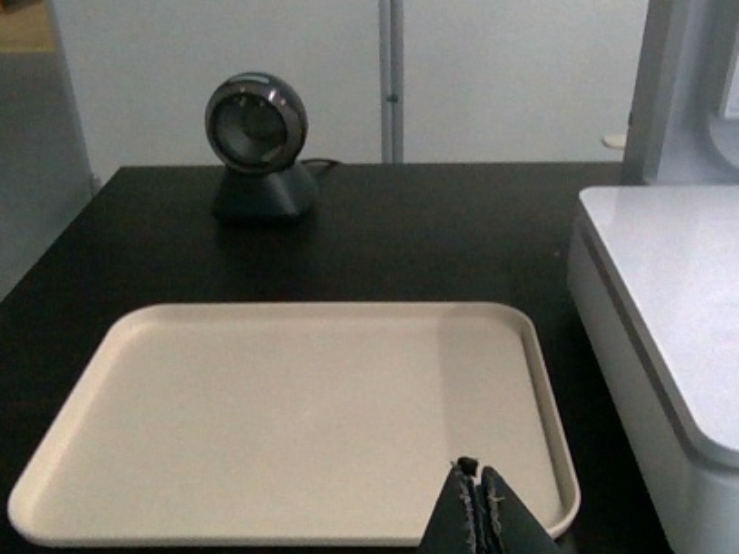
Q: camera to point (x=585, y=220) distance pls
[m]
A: Approximately 0.501 m.
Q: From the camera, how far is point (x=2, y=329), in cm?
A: Approximately 56.3 cm.
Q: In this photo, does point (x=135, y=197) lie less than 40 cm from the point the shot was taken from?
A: No.
